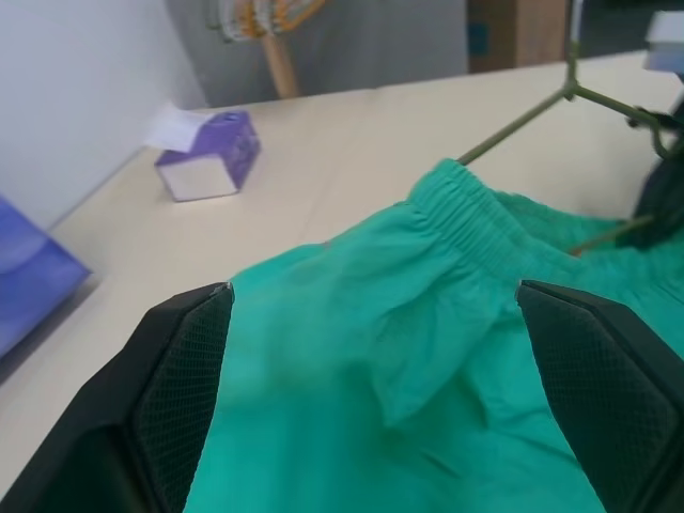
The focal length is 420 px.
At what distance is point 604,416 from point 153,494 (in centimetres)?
7.4

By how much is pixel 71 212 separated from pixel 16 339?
26.2cm

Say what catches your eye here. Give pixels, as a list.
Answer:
- shorts [428, 354]

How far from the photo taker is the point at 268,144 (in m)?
0.582

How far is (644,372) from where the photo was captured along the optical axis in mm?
62

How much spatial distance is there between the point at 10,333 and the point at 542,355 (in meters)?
0.433

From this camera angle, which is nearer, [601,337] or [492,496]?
[601,337]

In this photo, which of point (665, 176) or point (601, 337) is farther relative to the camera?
point (665, 176)

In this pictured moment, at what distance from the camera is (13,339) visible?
36.5 cm

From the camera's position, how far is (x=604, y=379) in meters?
0.071

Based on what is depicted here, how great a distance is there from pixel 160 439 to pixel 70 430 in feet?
0.041

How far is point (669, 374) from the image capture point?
2.41 inches

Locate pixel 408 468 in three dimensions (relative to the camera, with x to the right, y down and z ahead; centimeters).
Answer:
(3.5, 10.8, 21.5)

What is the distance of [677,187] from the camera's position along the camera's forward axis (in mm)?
224

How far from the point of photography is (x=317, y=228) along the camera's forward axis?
417 mm

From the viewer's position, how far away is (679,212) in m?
0.228

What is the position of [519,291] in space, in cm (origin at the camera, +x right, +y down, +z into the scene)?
(4.4, 0.8, 10.3)

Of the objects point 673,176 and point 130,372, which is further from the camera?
point 673,176
